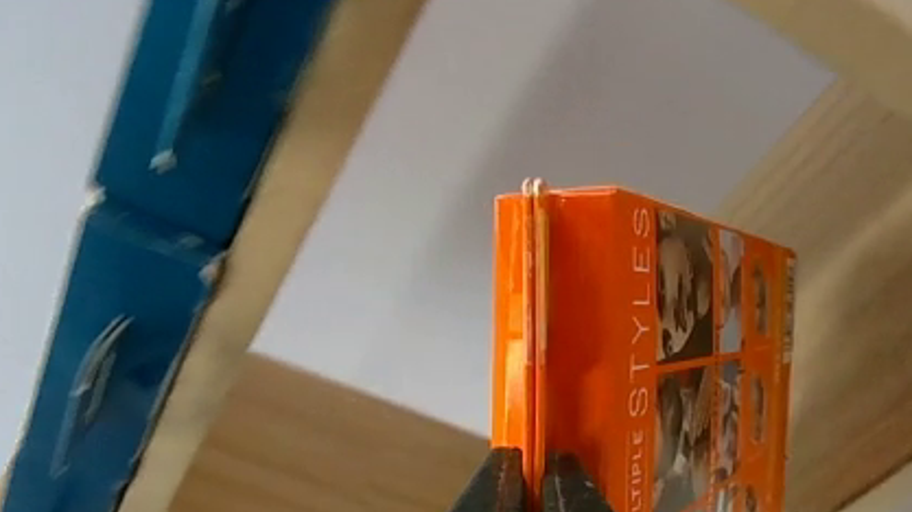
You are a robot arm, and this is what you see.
[INFO] TCP lateral offset to the orange box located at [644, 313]: 2.3 centimeters to the right
[INFO] fingertips to the orange box along approach axis: 2.4 centimeters
